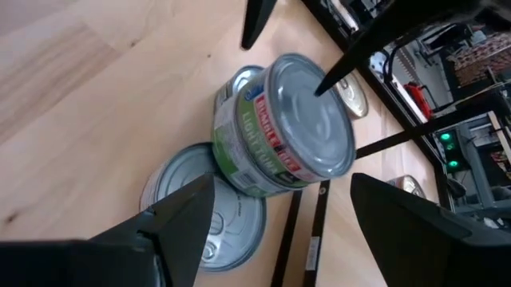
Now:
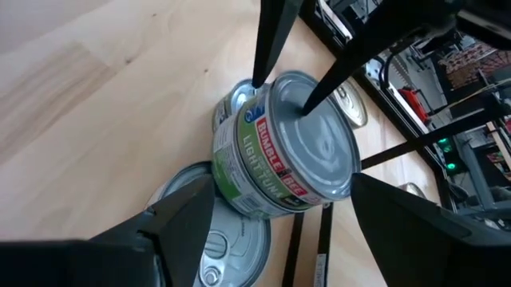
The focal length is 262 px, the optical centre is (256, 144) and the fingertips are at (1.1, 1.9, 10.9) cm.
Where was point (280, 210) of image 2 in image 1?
[276, 187]
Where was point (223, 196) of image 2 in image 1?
[221, 173]
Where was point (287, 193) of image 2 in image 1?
[282, 169]
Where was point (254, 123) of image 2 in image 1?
[253, 101]
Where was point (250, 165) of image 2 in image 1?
[248, 141]
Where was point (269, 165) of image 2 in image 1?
[266, 140]
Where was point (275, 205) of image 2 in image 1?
[271, 181]
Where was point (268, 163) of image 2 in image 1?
[265, 139]
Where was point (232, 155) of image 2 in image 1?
[232, 131]
